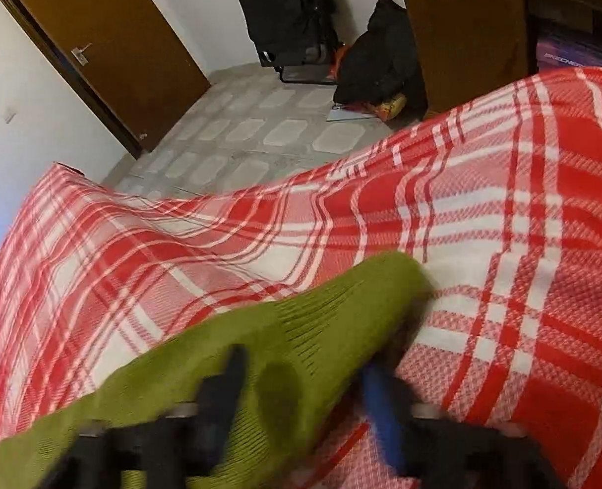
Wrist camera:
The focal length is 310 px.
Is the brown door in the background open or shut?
Shut
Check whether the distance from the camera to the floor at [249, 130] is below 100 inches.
yes
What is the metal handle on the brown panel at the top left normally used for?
It is used for opening and closing a door.
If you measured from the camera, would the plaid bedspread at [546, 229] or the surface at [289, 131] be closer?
plaid bedspread at [546, 229]
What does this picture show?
A green ribbed knit fabric item lies on a red and white plaid cloth, with blurry dark gripper parts in front and a tiled floor, a brown door and some dark items behind.
